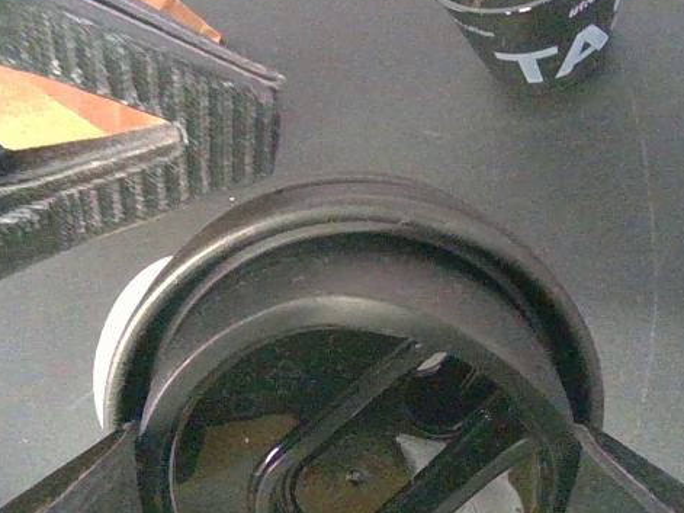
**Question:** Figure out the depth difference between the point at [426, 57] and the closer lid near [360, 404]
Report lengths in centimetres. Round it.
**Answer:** ~25 cm

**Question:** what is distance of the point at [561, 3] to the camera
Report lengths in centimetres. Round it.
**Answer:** ~21 cm

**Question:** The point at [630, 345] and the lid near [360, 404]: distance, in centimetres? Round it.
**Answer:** ~21 cm

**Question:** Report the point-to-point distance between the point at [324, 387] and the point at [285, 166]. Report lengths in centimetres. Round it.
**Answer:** ~29 cm

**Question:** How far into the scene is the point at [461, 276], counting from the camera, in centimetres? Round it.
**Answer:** ~9 cm

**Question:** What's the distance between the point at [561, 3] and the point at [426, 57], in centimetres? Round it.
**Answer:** ~13 cm

